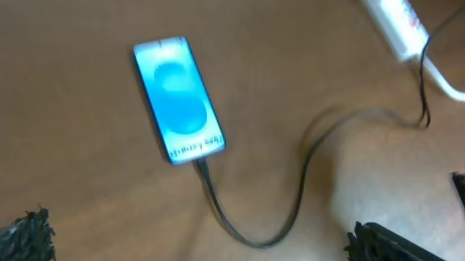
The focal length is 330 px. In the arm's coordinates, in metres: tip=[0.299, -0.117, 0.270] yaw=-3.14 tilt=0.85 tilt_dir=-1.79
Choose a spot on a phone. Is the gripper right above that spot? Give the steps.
Phone: at (192, 136)
Spot straight below the gripper: (139, 243)
Gap right in the image ≈ 0.052 m
Gap up in the image ≈ 0.124 m
Image right, in the arm's axes = (cos(yaw), sin(yaw)) = (cos(-3.14), sin(-3.14)) = (-1.000, -0.002)
Image up, in the arm's axes = (-sin(yaw), cos(yaw)) = (0.002, -1.000)
Move = gap right × image right + gap up × image up = 0.052 × (-1.000, -0.002) + 0.124 × (0.002, -1.000) = (-0.052, -0.124) m
Target = tip + move = (0.299, -0.117) + (-0.052, -0.124) = (0.247, -0.241) m
Length of the move = √((-0.052)² + (-0.124)²) = 0.134 m
Lined up (within 0.02 m)? 0.134 ≥ 0.02, so no
